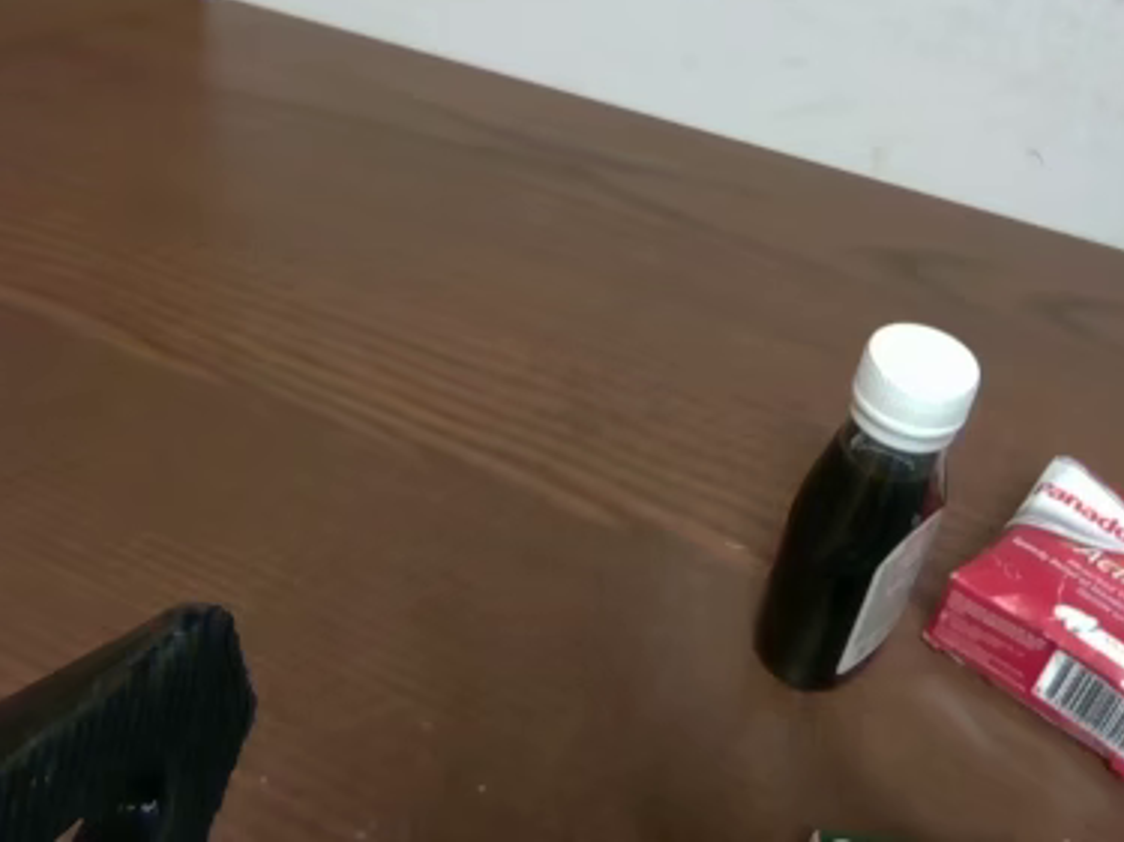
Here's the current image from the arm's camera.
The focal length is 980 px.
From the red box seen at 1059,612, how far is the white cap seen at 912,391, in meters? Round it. about 0.10 m
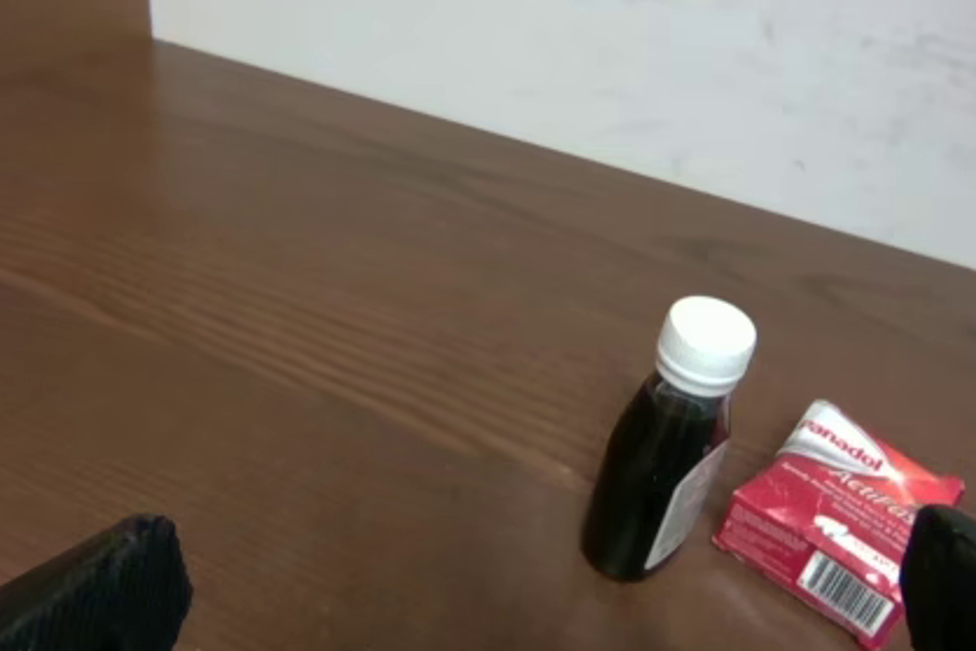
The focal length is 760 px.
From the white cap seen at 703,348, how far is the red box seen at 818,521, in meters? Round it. about 0.10 m
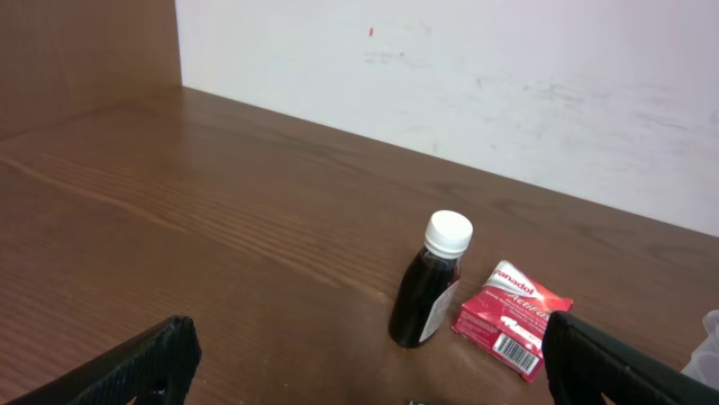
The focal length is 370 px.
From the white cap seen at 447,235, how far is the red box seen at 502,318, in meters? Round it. about 0.10 m
